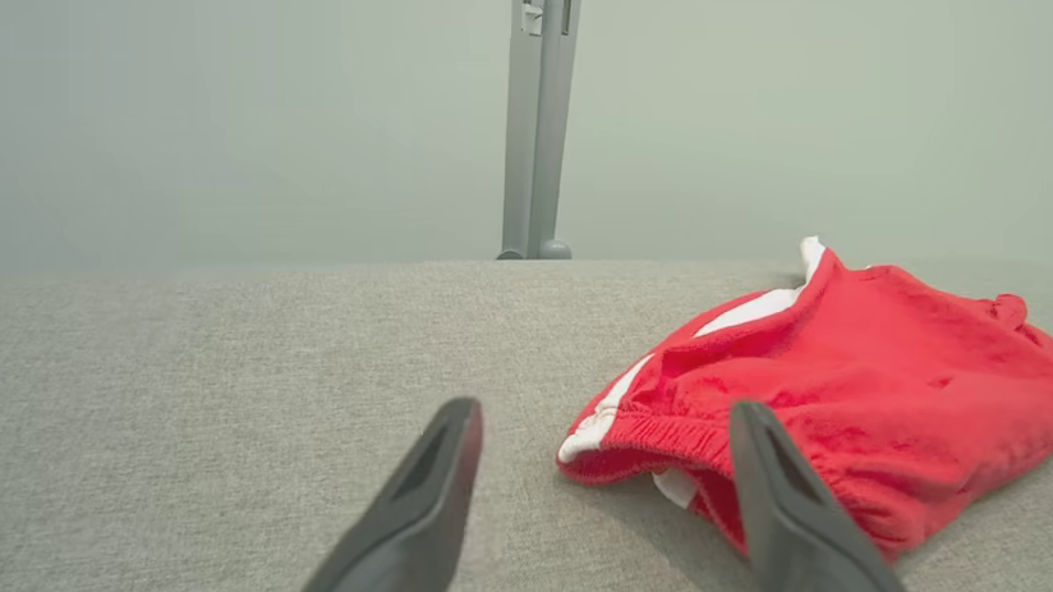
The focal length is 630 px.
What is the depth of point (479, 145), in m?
0.67
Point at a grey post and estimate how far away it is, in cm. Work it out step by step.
Location: (534, 97)
Opposite edges: (508, 99), (569, 103)
Apparent size = √((569 − 508)² + (103 − 99)²) = 61 px
Real size ≈ 6.7 cm
Distance = focal length × real size ÷ apparent size = 630 × 6.7 ÷ 61 = 69.2 cm
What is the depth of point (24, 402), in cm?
23.8
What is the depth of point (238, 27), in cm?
54.1
